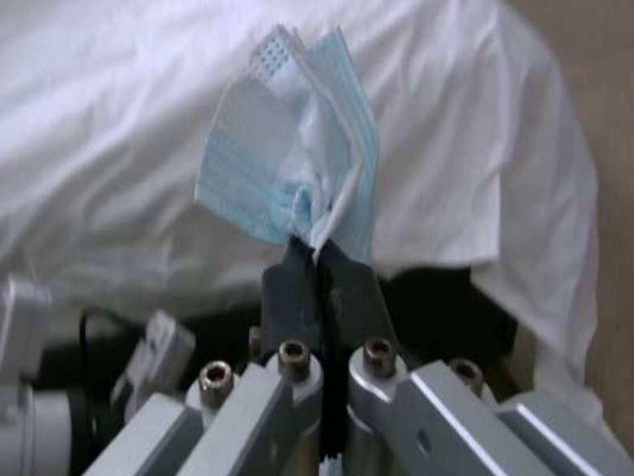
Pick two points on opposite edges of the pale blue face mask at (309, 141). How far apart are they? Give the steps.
Physical size ≈ 5.9 cm
Opposite edges: (209, 134), (377, 147)
Apparent size = sqrt((377 - 209)^2 + (147 - 134)^2) = 169 px
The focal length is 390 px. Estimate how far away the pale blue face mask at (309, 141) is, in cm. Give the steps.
Depth = focal length * physical size / apparent size = 390 * 5.9 / 169 = 13.6 cm
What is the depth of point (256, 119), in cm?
13.5
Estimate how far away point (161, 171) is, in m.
0.358
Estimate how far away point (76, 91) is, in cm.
39.8
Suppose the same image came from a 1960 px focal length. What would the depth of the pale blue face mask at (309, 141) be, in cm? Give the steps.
Depth = focal length * physical size / apparent size = 1960 * 5.9 / 169 = 68.4 cm
